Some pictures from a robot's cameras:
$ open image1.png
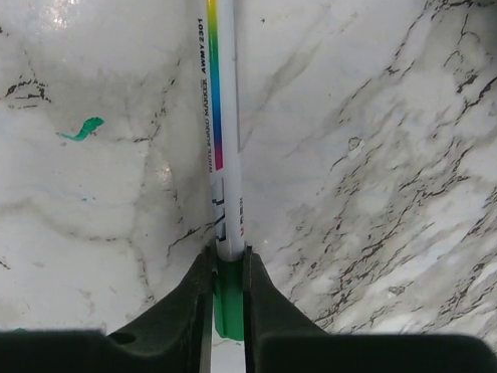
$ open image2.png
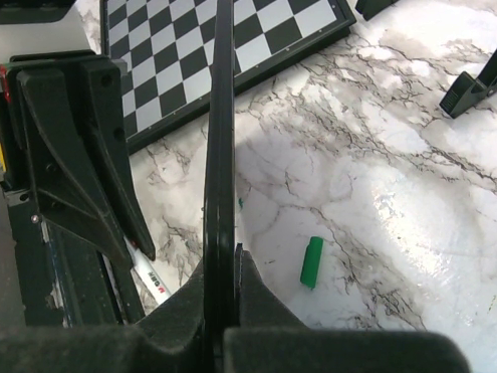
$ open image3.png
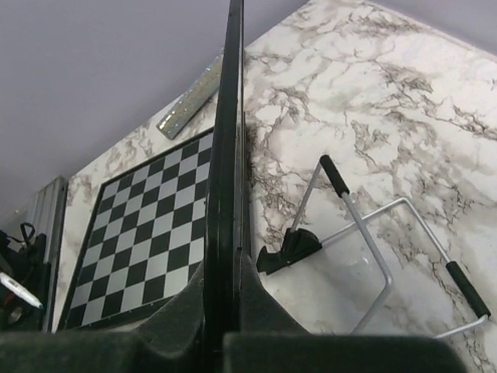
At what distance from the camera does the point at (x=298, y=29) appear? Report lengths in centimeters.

That's 77 centimeters.

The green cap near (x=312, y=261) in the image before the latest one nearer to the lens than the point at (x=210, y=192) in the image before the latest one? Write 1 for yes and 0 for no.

0

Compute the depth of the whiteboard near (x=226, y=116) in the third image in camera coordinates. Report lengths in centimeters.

Roughly 11 centimeters from the viewpoint.

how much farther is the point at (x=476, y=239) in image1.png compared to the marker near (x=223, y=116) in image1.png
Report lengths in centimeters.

About 3 centimeters further away.

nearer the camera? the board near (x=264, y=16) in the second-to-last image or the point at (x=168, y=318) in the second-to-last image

Looks like the point at (x=168, y=318) in the second-to-last image.

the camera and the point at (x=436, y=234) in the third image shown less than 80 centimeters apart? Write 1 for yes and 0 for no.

1

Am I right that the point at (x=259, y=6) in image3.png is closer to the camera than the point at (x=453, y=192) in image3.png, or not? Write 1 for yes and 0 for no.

0

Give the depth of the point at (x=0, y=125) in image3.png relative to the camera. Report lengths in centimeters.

It's roughly 84 centimeters from the lens.

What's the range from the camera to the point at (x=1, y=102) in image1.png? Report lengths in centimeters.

12 centimeters or so.

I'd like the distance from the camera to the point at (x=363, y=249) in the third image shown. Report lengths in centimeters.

Close to 40 centimeters.

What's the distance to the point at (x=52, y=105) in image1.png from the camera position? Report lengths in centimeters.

About 12 centimeters.

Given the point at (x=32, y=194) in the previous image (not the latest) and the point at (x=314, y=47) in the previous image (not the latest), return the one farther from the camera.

The point at (x=314, y=47) in the previous image (not the latest) is further away.

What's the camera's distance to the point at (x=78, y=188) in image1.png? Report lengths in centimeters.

13 centimeters or so.

